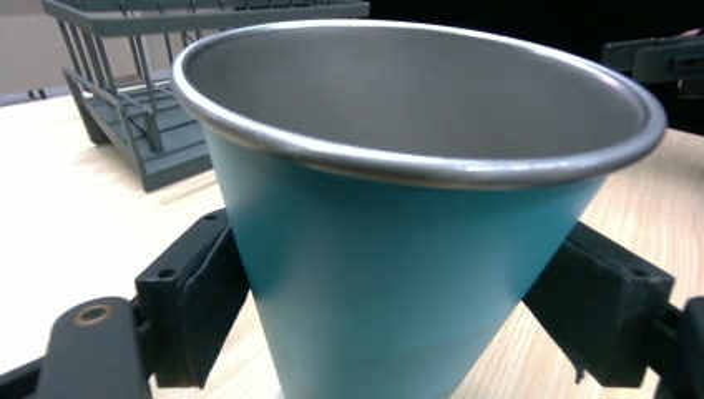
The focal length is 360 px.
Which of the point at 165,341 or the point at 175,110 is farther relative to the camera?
the point at 175,110

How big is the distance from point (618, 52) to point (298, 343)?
370mm

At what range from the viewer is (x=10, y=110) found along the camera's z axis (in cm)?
32.9

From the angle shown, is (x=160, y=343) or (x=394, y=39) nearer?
(x=160, y=343)

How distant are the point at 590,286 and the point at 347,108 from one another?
74mm

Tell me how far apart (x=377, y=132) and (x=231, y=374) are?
108mm

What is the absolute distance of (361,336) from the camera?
62mm

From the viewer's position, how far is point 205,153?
256 millimetres

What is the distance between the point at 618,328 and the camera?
6.6 cm

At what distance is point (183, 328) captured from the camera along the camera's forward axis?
0.217 feet

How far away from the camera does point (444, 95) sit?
0.332 ft

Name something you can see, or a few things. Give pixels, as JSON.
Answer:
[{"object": "cup", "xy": [399, 216]}, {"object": "basket", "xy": [140, 92]}]

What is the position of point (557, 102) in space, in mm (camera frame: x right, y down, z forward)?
(46, -22, 80)

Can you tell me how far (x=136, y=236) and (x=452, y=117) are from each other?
0.599 feet

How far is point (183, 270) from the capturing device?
6.7cm

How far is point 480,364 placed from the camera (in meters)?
0.151

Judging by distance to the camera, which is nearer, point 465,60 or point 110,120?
point 465,60

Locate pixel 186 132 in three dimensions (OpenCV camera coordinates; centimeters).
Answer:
(-12.2, -5.0, 26.6)
